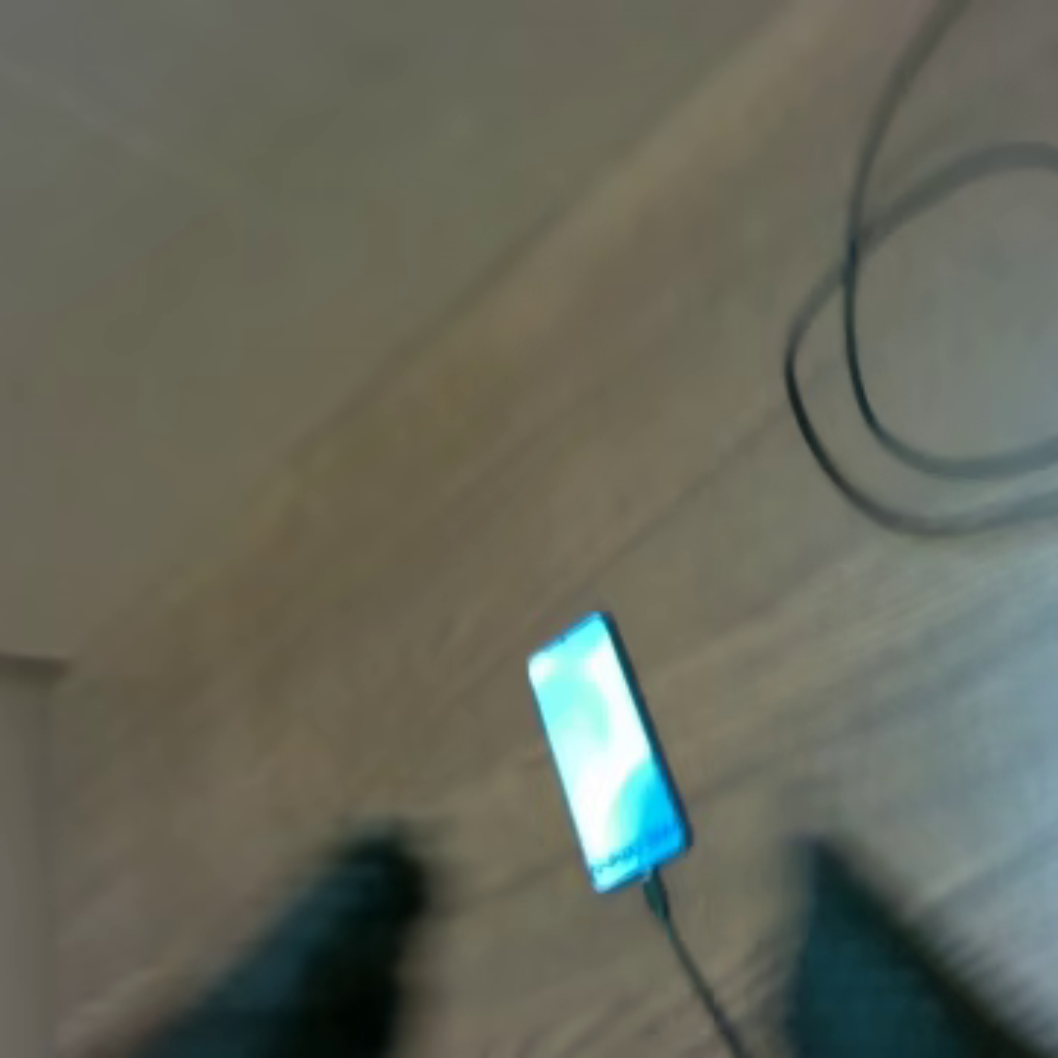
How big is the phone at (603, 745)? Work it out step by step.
Real size ≈ 15.7 cm
Endpoints: (566, 634), (645, 871)
Size in pixels = √((645 − 566)² + (871 − 634)²) = 250 px
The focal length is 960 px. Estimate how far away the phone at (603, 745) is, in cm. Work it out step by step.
Distance = focal length × real size / size in pixels = 960 × 15.7 / 250 = 60.3 cm
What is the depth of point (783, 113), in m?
0.628
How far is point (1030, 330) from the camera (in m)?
0.492
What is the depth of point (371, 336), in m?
0.809
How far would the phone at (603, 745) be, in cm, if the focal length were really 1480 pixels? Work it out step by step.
Distance = focal length × real size / size in pixels = 1480 × 15.7 / 250 = 92.9 cm
